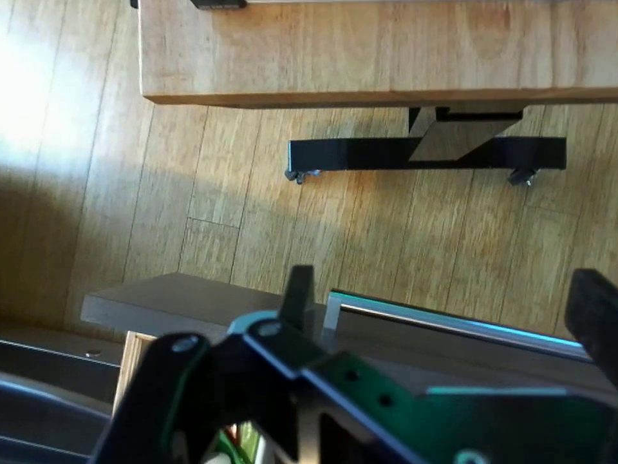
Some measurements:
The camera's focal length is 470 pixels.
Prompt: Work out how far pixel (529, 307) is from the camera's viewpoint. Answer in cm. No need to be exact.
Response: ~104 cm

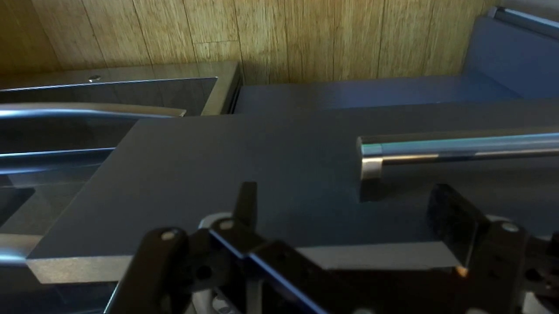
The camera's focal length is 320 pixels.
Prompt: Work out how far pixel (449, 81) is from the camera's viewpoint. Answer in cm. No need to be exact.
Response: ~93 cm

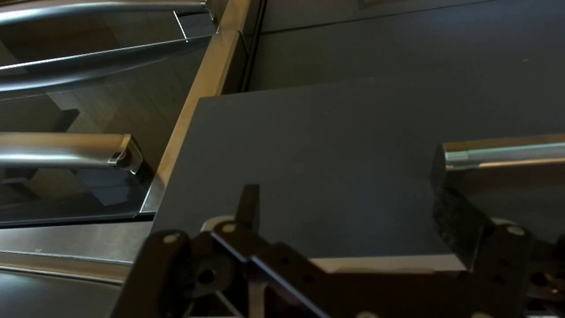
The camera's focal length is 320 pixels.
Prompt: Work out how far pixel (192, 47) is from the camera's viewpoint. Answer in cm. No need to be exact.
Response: ~50 cm

